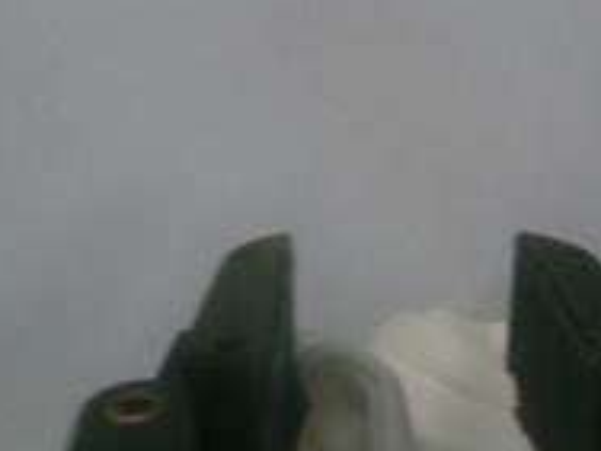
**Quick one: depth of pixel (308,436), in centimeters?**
10.4 centimeters

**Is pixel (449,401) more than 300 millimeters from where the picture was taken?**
no

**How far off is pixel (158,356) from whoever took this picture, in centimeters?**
13.4 centimeters

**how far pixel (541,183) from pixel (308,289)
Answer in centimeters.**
8.2 centimeters

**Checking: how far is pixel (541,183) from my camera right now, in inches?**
7.5 inches

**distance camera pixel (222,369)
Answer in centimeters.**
7.2 centimeters

